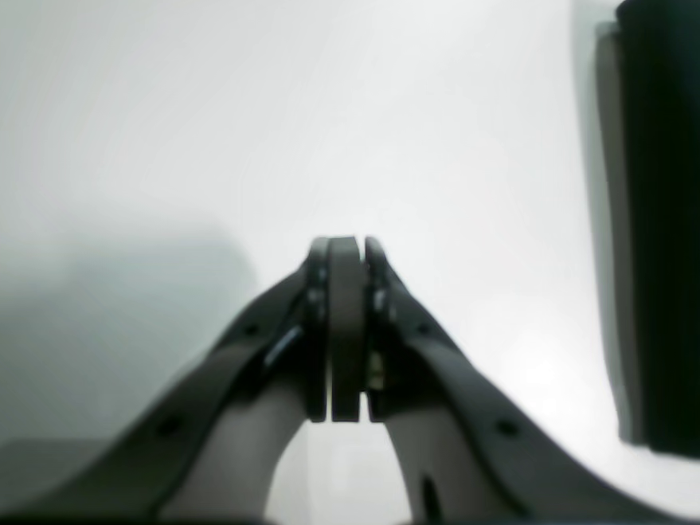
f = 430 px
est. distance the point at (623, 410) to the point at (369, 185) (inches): 5.1
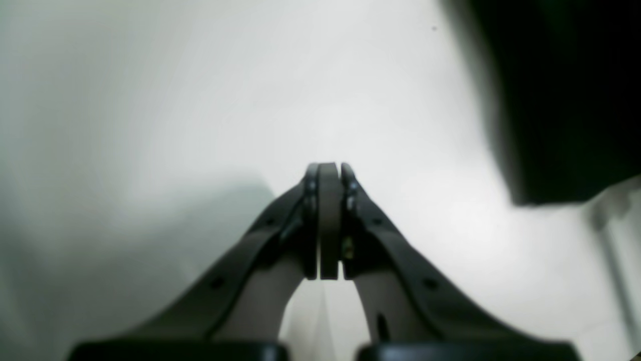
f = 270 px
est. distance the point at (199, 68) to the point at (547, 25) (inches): 8.8
